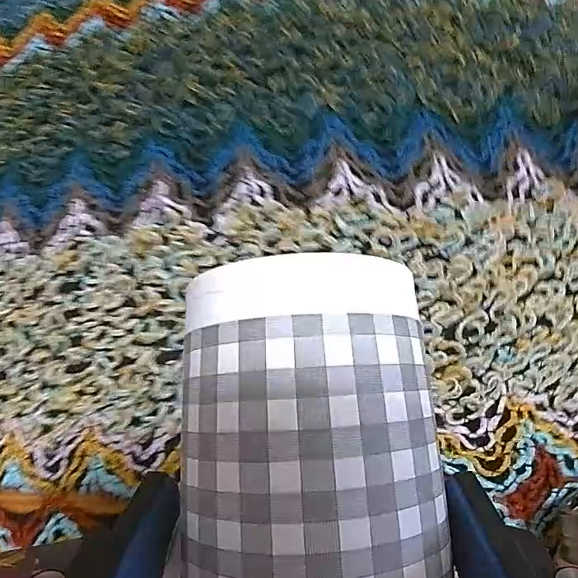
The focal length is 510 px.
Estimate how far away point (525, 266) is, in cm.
18.7
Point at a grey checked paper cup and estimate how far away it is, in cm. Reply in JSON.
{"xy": [314, 531], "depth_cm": 8.2}
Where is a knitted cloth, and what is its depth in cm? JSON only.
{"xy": [150, 115], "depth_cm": 20.9}
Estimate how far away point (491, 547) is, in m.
0.08
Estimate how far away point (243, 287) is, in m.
0.09
